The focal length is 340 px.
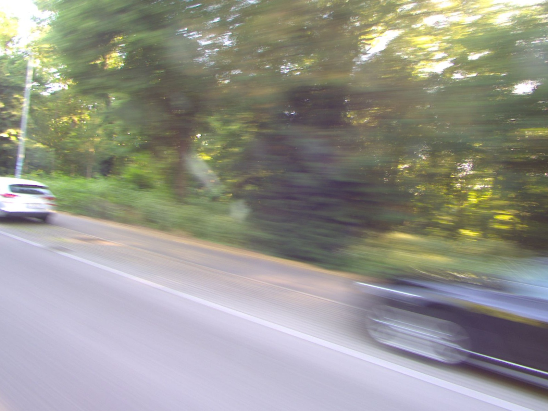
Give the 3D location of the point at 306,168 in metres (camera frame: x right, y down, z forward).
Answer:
(0.87, -0.96, 9.08)

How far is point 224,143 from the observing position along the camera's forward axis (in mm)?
20722

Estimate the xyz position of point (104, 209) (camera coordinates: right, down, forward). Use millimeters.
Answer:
(-7822, 200, 15695)

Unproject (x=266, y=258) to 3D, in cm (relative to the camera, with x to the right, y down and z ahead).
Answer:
(-20, 150, 995)

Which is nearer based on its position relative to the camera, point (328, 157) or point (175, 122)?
point (328, 157)

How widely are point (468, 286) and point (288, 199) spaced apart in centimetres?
692

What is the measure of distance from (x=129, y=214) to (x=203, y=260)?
804 cm

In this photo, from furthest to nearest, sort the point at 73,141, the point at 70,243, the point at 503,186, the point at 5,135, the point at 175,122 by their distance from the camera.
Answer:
the point at 73,141
the point at 5,135
the point at 175,122
the point at 70,243
the point at 503,186

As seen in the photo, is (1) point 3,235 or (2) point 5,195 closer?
(1) point 3,235

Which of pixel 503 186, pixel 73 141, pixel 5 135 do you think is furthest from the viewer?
pixel 73 141

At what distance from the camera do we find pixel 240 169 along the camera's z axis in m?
18.4

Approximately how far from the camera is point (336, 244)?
9.59 metres

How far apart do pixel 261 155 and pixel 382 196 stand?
11.3 ft

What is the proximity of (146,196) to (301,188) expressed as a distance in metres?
10.3

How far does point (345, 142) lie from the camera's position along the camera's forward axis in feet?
28.2

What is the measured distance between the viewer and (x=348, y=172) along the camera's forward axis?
26.2 ft

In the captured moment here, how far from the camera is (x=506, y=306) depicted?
11.7ft

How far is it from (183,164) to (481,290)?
13.2m

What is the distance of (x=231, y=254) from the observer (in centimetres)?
993

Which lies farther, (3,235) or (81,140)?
(81,140)

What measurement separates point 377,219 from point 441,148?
7.70 ft

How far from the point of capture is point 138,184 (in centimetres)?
1861

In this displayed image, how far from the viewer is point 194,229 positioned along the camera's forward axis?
43.0 feet
